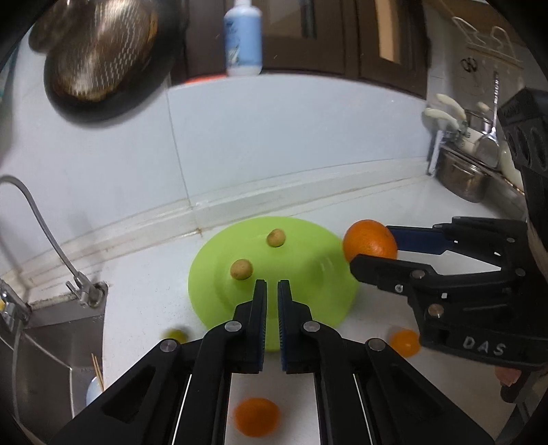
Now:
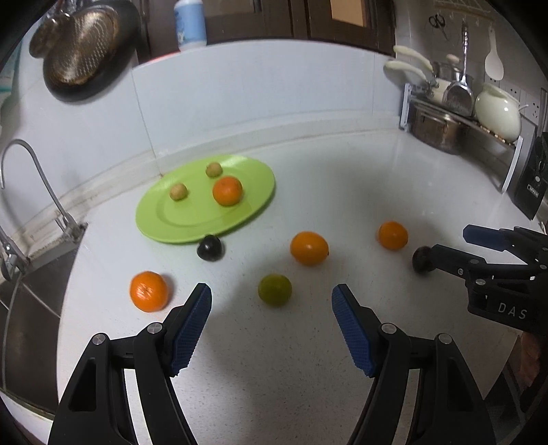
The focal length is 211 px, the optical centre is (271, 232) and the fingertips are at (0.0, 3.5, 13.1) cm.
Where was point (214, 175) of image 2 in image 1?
[277, 244]
